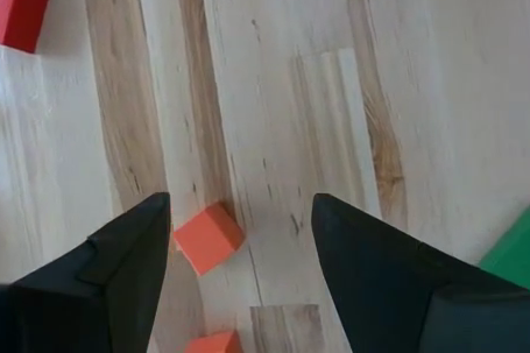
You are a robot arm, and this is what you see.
the coral cube left or right of hand: Left
forward distance from the gripper tips along the approach axis to the coral cube: 9 cm
